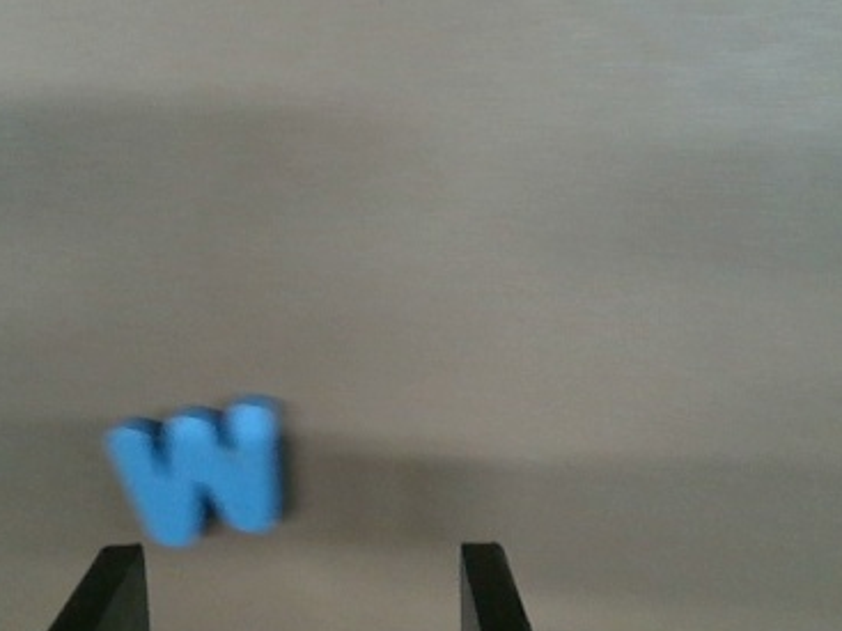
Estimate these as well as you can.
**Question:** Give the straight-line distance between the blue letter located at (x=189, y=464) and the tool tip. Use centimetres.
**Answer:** roughly 6 cm

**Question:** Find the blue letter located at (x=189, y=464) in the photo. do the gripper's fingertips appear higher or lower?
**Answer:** lower

